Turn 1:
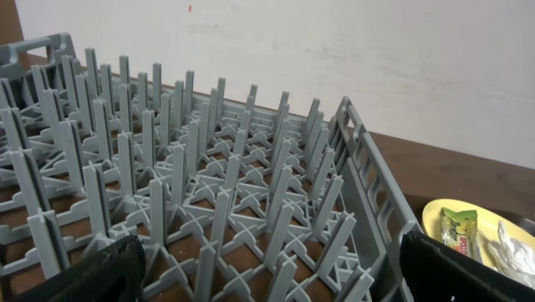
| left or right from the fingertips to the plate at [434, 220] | Right. |
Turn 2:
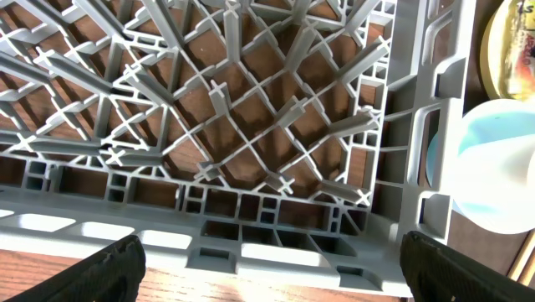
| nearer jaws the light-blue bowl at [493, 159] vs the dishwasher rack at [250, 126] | The dishwasher rack. |
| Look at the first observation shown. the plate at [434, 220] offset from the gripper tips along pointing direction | 22.1 centimetres. |
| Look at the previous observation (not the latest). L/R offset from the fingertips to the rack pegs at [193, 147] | Left by 9.0 centimetres. |
